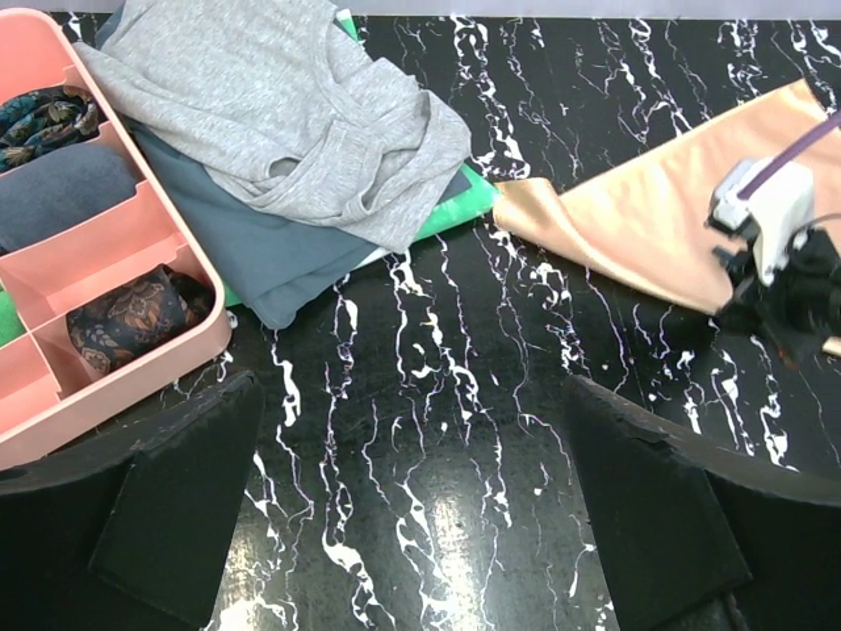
Which way is the pink tray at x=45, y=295 from the fingertips, left or right, and how far? Tell me briefly.
Answer:
Looks like 29.3cm to the left.
Is the grey cloth at x=74, y=183 right of the gripper or left of it? Tell me briefly.
Answer:
Should be left.
Still short of the grey cloth at x=74, y=183 after the jaws advance 40cm straight ahead? Answer yes or no.
Answer:
no
Please estimate how far the pink tray lies ahead of the gripper tips along its pointing axis. Tell me briefly.
Answer:
Roughly 18.6cm.
